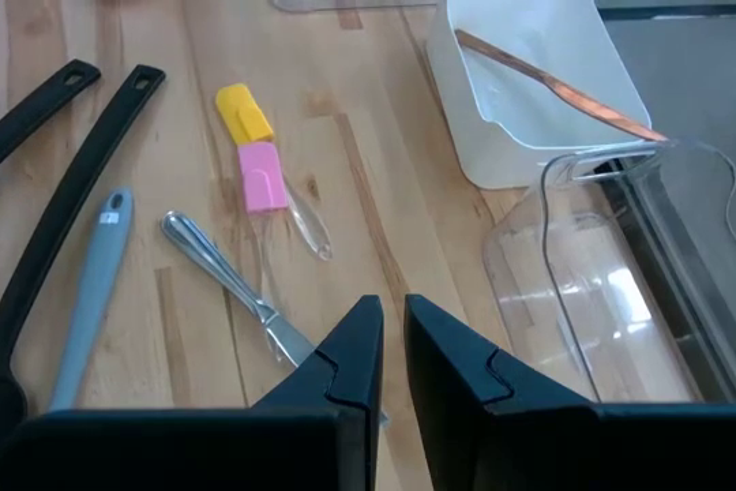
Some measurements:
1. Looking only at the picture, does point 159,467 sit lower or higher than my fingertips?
lower
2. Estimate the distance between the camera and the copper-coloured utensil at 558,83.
approximately 38.9 centimetres
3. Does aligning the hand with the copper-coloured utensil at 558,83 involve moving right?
yes
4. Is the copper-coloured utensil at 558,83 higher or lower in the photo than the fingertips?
higher
